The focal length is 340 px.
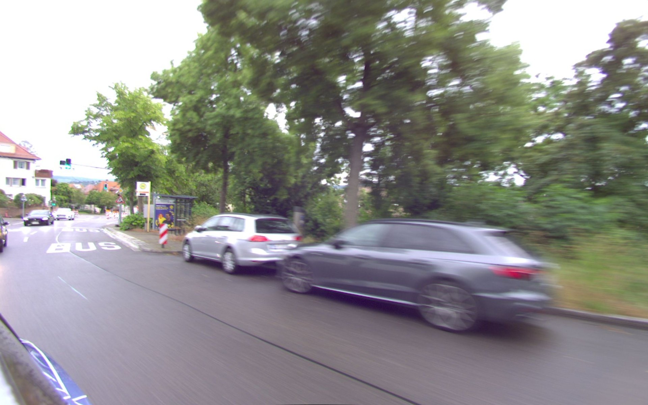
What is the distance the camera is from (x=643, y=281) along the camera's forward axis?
5.21 metres

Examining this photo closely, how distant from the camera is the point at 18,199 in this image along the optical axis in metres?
47.1

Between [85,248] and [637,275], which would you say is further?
[85,248]

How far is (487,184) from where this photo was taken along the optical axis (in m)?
11.9

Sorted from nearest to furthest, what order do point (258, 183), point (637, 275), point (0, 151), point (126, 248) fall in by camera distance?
1. point (637, 275)
2. point (126, 248)
3. point (258, 183)
4. point (0, 151)

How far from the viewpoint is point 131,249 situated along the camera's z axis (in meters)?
14.2

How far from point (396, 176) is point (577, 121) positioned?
6413 mm

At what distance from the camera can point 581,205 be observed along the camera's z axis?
8.69 m

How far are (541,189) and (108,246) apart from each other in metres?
17.0

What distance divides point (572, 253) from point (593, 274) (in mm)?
744

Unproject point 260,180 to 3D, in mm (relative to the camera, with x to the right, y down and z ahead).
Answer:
(-3355, -1170, 19330)

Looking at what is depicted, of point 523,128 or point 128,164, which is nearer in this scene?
point 523,128

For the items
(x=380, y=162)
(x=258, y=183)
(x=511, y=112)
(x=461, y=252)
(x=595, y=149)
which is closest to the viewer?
(x=461, y=252)

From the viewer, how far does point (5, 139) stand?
56.6m

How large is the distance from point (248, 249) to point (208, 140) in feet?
28.3

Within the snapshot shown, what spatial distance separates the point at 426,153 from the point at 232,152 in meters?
8.18

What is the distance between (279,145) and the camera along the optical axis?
13.3 m

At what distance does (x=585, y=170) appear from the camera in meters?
9.72

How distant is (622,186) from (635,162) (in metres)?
0.81

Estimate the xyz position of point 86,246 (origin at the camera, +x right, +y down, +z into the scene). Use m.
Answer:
(-10.31, 1.95, 14.92)

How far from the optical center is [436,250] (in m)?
4.59

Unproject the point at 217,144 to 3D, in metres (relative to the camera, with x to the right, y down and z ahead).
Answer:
(-3.94, -2.15, 13.13)

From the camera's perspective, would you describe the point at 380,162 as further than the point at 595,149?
Yes
